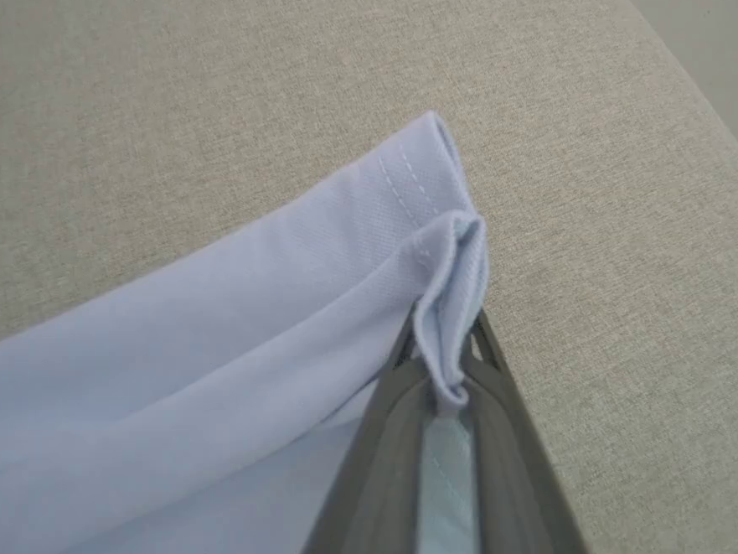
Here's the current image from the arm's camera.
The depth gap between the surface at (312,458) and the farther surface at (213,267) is 22mm.
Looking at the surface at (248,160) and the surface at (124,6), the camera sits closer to the surface at (248,160).
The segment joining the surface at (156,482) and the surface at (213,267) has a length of 76mm.
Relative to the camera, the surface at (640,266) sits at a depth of 165mm.
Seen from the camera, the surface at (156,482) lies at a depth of 148mm.
